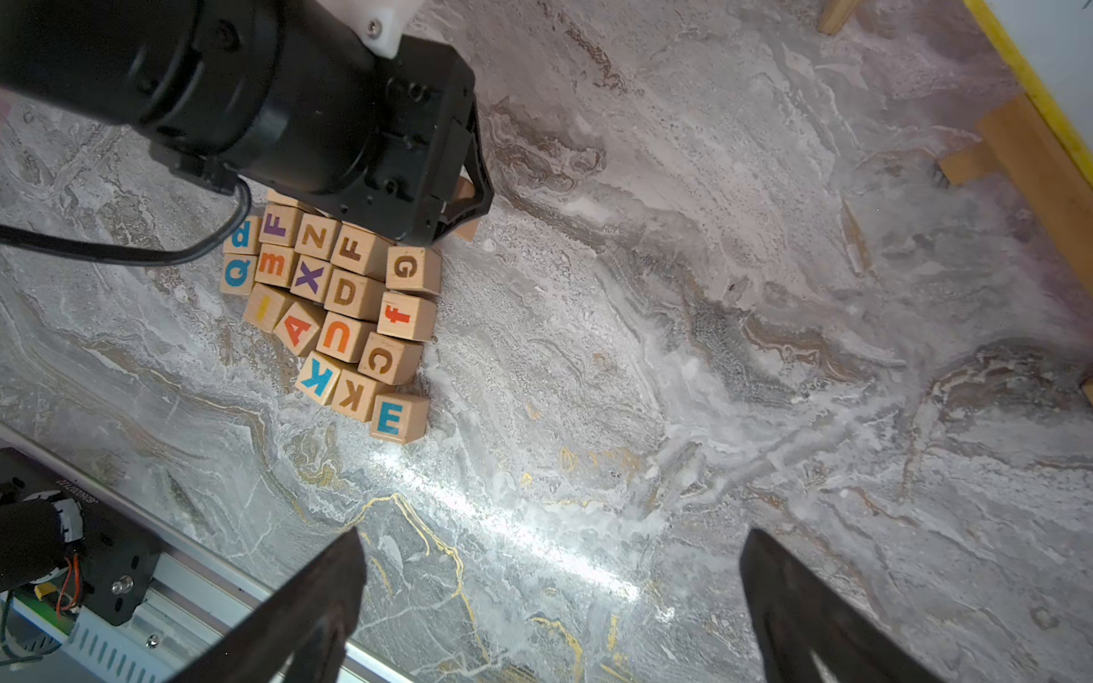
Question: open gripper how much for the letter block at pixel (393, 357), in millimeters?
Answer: 40 mm.

